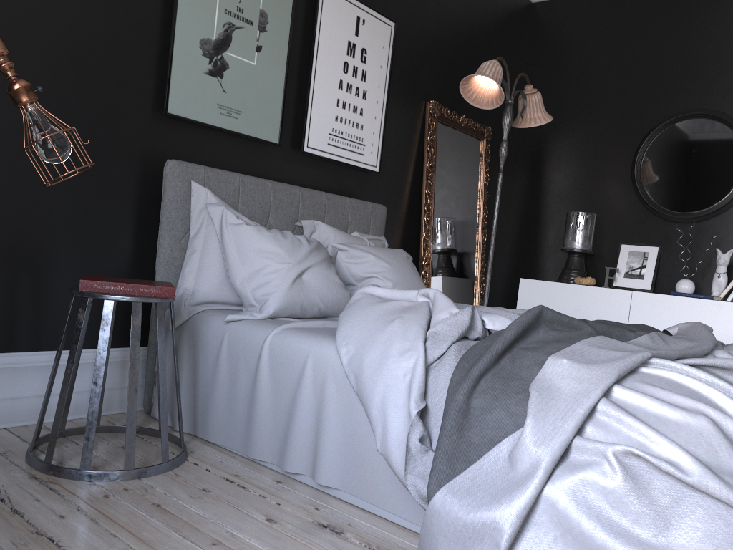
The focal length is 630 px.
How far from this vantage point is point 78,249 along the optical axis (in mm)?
2981

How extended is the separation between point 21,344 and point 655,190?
189 inches

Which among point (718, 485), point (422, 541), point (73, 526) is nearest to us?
point (718, 485)

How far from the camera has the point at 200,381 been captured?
293 centimetres

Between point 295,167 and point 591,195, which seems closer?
point 295,167

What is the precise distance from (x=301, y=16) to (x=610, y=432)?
10.4 feet

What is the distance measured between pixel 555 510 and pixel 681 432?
0.39m

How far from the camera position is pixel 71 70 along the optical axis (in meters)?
2.86

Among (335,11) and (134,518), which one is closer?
(134,518)

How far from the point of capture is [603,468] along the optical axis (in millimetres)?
1570

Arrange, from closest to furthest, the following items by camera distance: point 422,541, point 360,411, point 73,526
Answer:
point 422,541 < point 73,526 < point 360,411

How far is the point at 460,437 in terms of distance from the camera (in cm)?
182

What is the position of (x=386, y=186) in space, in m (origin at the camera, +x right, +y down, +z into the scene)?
(0.15, -0.75, 4.71)

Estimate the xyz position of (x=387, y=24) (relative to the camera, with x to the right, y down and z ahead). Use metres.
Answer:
(0.15, -1.83, 4.43)

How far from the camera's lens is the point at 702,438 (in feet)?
5.31

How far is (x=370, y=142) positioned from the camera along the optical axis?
14.5 feet

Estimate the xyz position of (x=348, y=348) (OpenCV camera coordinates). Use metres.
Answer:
(-0.07, 0.23, 2.38)

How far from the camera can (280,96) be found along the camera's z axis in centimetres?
376

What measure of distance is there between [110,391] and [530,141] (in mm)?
4508

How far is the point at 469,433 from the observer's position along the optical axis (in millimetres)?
1828

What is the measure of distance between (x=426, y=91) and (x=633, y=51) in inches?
78.5

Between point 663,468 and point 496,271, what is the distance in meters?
4.72

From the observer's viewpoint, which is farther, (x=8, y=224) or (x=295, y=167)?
(x=295, y=167)
